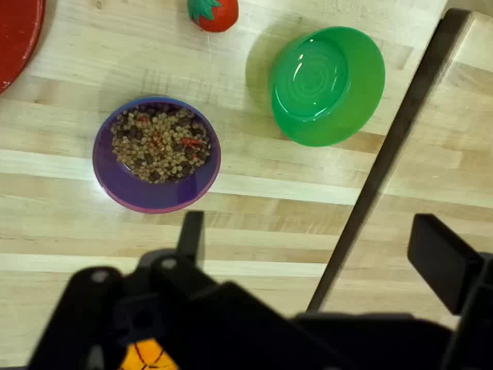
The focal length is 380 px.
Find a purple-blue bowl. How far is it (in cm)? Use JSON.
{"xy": [149, 198], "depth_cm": 39.0}
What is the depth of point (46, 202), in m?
0.404
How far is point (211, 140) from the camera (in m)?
0.364
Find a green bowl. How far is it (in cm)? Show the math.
Location: (327, 75)
Edge pixels: (310, 34), (345, 138)
Apparent size = sqrt((345 - 310)**2 + (138 - 34)**2) = 110 px
Physical size ~ 11.1 cm
Depth = focal length * physical size / apparent size = 380 * 11.1 / 110 = 38.3 cm
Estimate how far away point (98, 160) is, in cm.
35.0
